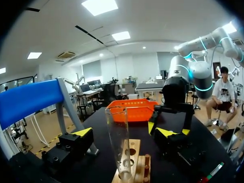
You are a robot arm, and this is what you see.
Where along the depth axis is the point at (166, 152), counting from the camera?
0.06m

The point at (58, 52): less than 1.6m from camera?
no

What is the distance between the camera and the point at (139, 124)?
0.41m

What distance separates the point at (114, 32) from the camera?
2.38m

